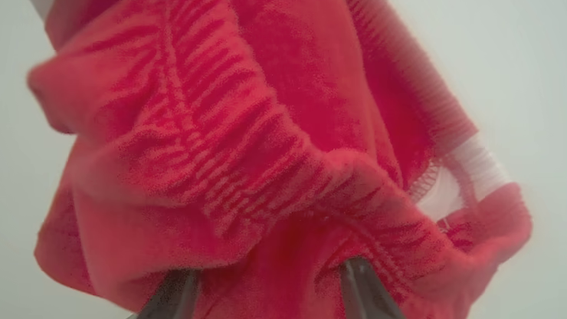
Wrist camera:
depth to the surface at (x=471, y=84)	48 cm
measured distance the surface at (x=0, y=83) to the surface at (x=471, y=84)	67 cm
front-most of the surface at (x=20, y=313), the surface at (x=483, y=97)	the surface at (x=483, y=97)
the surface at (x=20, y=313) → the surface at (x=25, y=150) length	29 cm
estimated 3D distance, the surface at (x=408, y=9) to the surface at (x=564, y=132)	23 cm
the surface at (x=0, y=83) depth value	59 cm
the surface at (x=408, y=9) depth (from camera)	50 cm
